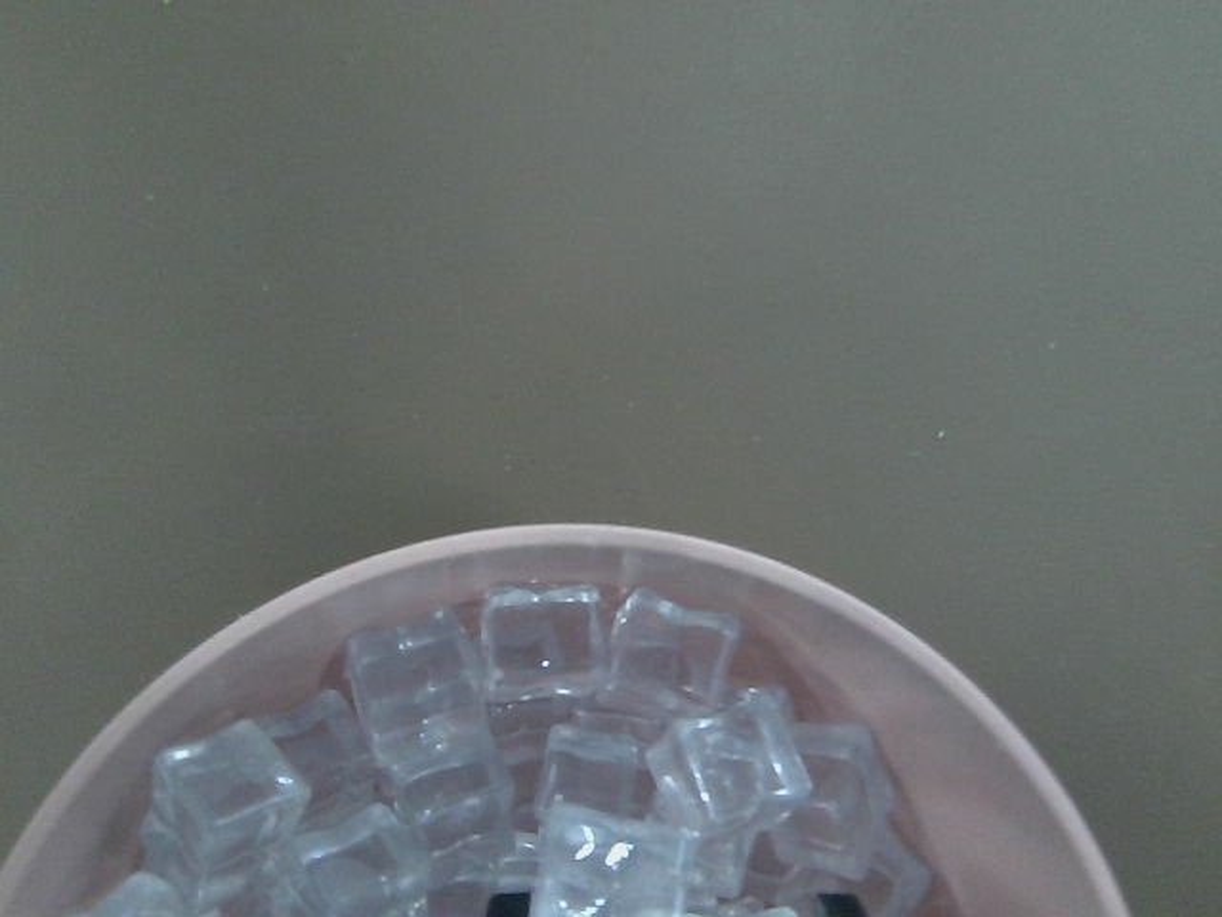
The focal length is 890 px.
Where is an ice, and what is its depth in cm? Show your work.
Position in the image: (673, 650)
Edges: (612, 644), (724, 673)
Span in pixels = √((724 - 612)² + (673 - 644)²) = 116 px
Physical span ≈ 2.5 cm
Distance from the camera = focal length · physical span / span in pixels = 890 · 2.5 / 116 = 19.2 cm
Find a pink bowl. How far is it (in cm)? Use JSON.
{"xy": [986, 812], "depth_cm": 18.0}
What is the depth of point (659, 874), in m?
0.16
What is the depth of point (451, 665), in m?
0.18
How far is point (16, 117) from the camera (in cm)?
25.5
